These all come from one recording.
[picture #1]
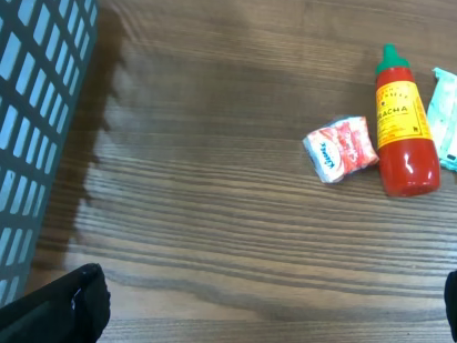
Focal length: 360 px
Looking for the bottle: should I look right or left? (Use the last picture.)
right
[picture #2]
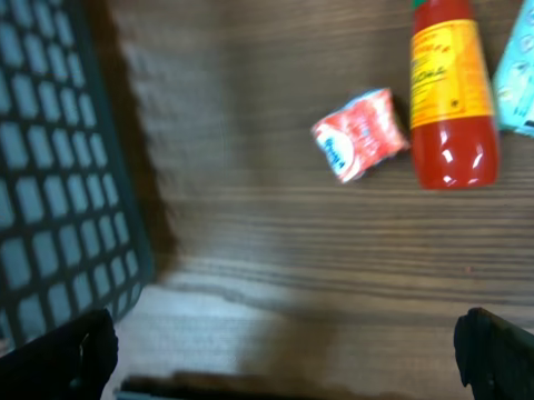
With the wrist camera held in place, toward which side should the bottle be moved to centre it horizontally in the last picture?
left
